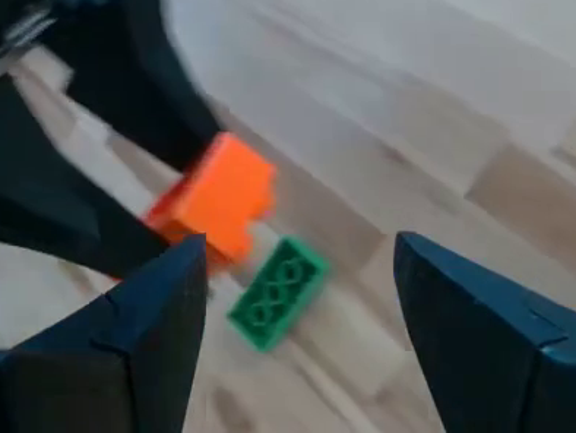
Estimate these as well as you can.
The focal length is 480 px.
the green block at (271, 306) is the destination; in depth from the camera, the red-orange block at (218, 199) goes farther
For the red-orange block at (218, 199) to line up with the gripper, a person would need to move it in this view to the right.
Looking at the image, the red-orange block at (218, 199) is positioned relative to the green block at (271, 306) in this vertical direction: up.
